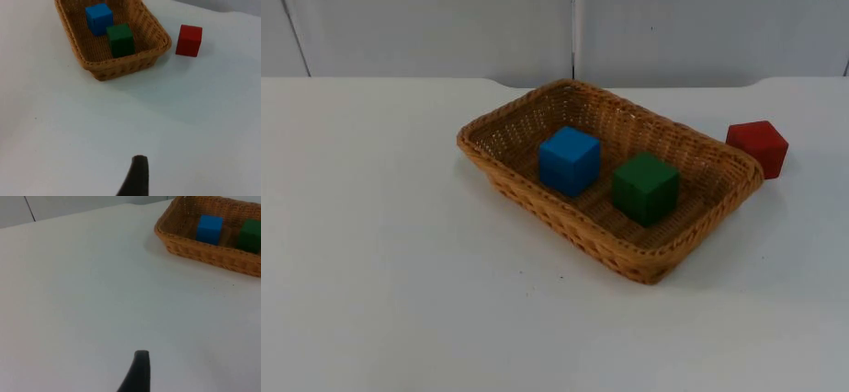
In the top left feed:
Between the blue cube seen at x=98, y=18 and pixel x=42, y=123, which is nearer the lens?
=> Should be pixel x=42, y=123.
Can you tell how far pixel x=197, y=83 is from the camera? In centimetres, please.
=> Somewhere near 52.2 centimetres.
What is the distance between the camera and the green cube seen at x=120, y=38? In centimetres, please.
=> The green cube seen at x=120, y=38 sits about 51.4 centimetres away.
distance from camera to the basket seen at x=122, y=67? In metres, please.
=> 0.498 metres from the camera.
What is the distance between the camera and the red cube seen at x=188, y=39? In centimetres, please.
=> It's roughly 53.7 centimetres from the lens.
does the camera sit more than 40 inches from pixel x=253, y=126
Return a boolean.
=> false
